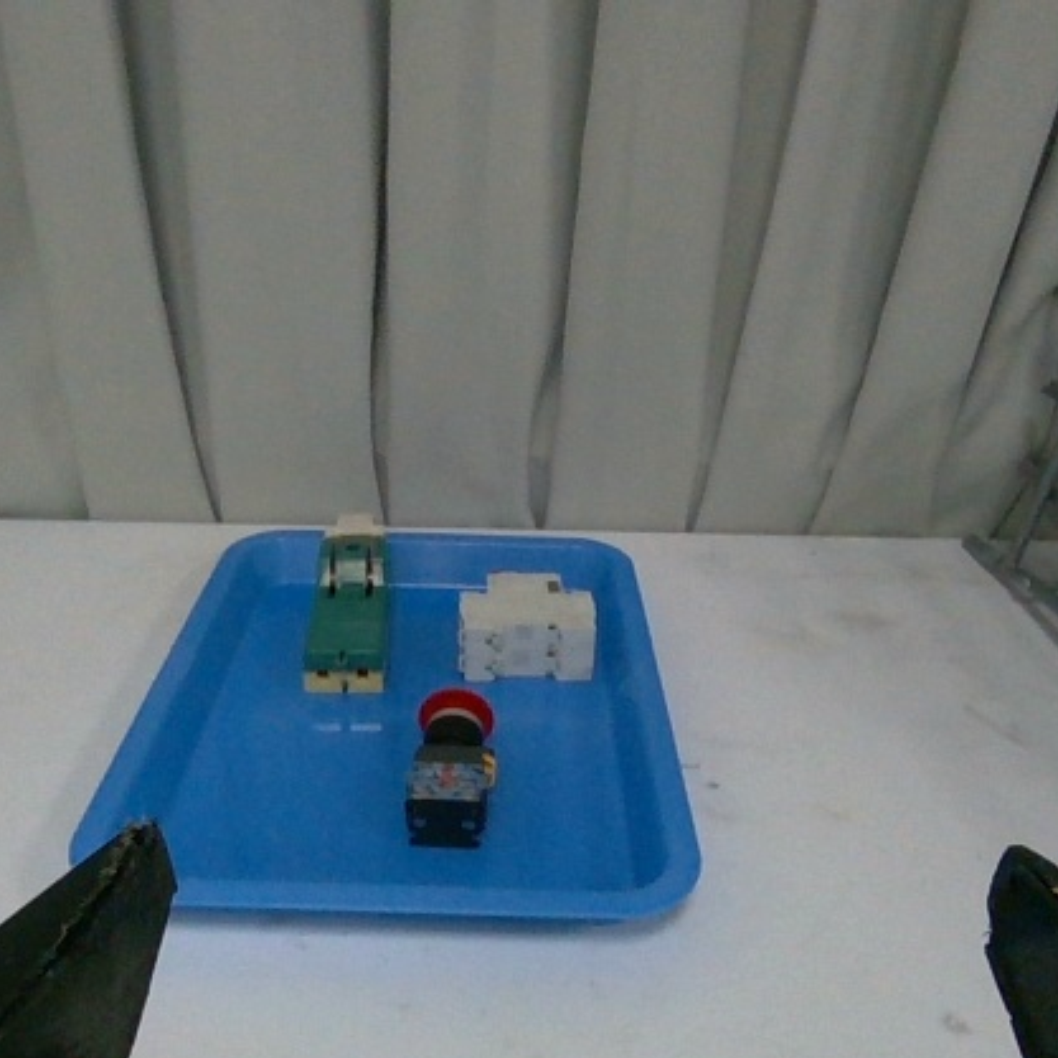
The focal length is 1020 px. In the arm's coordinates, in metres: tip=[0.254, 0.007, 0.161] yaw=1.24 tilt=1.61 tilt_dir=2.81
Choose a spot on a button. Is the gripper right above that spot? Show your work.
Button: pixel (450, 770)
Spot straight below the gripper: below the image
Gap right in the image ≈ -0.011 m
Gap up in the image ≈ 0.307 m
Image right, in the arm's axes = (cos(yaw), sin(yaw)) = (cos(1.24), sin(1.24)) = (0.325, 0.946)
Image up, in the arm's axes = (-sin(yaw), cos(yaw)) = (-0.946, 0.325)
Move = gap right × image right + gap up × image up = -0.011 × (0.325, 0.946) + 0.307 × (-0.946, 0.325) = (-0.294, 0.089) m
Target = tip + move = (0.254, 0.007) + (-0.294, 0.089) = (-0.040, 0.096) m
Distance to move = √((-0.294)² + 0.089²) = 0.307 m
Lined up (within 0.02 m)? 0.307 ≥ 0.02, so no
